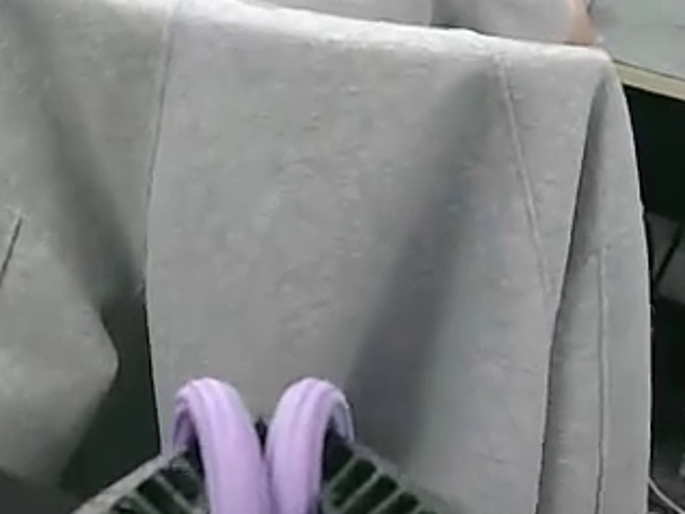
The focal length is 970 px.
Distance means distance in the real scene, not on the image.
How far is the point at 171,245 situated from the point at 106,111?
0.298 ft

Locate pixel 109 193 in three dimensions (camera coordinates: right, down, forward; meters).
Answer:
(-0.147, -0.040, 0.616)

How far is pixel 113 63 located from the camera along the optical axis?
1.887 feet

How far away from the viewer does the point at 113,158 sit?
604 mm

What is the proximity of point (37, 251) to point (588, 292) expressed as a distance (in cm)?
36.1

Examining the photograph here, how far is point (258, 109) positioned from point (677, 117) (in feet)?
3.751

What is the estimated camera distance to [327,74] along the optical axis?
22.48 inches

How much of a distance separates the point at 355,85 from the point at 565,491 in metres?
0.316

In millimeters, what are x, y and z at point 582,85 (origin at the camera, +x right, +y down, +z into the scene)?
(149, -107, 605)

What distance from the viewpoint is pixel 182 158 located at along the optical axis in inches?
23.31

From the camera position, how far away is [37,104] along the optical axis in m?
0.589

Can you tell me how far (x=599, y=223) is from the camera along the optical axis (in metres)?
0.641

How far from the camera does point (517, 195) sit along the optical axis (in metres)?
0.623

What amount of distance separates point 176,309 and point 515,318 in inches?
8.81

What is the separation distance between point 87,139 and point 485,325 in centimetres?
28.3

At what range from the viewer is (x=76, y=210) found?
2.038 ft

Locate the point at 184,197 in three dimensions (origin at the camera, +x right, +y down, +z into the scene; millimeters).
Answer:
(-97, -37, 602)

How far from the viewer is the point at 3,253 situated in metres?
0.619
